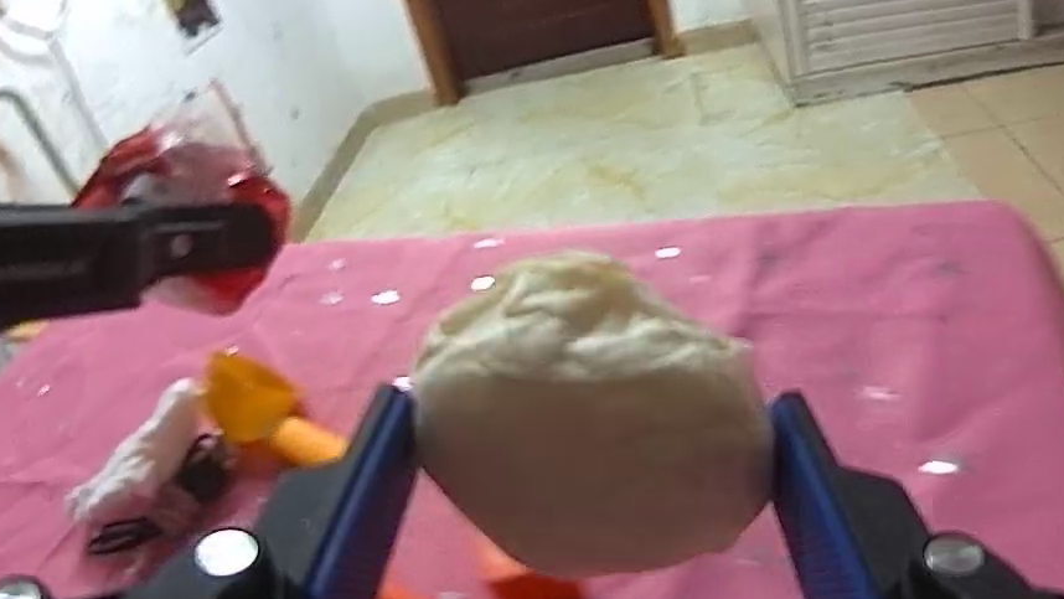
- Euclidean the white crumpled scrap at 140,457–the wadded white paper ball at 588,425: 23.1 cm
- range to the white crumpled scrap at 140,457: 24.6 cm
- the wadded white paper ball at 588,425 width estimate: 5.1 cm
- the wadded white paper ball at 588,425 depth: 10.3 cm
